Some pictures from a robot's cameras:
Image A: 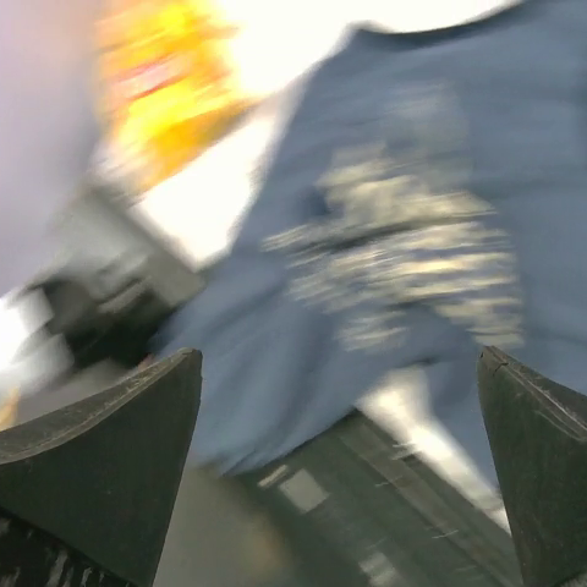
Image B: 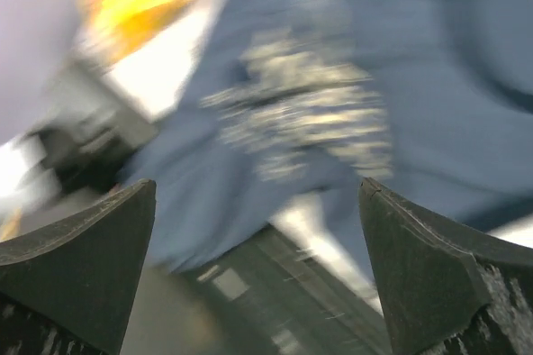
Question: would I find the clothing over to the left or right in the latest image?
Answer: Right.

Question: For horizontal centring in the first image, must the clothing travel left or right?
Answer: Left.

